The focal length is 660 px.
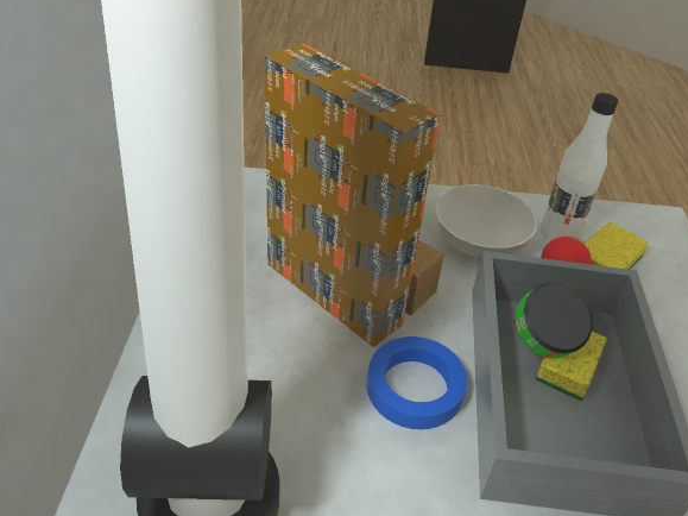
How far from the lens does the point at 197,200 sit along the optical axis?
40.4 cm

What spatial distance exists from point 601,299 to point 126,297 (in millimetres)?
709

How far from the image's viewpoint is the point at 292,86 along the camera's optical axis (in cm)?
69.0

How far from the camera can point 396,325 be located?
819 millimetres

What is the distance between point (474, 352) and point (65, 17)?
2.016 feet

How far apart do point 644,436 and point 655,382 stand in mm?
64

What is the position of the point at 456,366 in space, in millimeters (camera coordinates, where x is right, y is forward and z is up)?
(131, 759, -126)

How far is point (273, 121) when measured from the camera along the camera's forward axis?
74.3cm

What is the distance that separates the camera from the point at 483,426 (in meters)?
0.695

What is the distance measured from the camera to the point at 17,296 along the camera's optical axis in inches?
27.74

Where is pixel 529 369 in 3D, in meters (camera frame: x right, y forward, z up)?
(0.225, 0.790, -0.135)

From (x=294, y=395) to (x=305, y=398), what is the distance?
1.4 cm

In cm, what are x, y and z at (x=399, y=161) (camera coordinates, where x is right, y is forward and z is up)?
(5.4, 62.4, 9.3)

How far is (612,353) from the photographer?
816 millimetres

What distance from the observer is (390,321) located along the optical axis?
801 millimetres

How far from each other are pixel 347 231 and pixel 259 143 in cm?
222.2

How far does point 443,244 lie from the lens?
3.149ft

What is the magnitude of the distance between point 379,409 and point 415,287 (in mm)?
162
